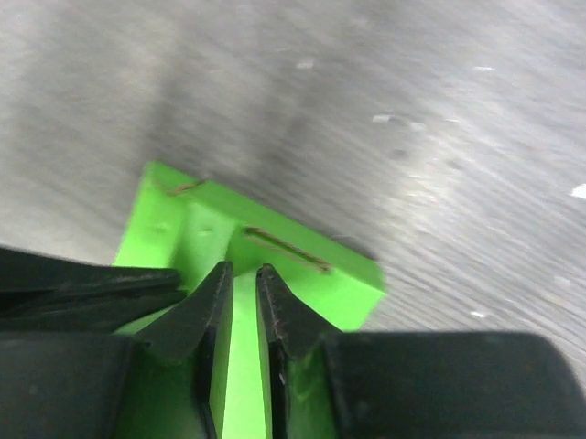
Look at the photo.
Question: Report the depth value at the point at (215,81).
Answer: 15.0 centimeters

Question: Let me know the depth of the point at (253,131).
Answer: 15.6 centimeters

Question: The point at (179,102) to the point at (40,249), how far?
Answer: 10.4 centimeters

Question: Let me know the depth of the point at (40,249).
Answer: 18.2 centimeters

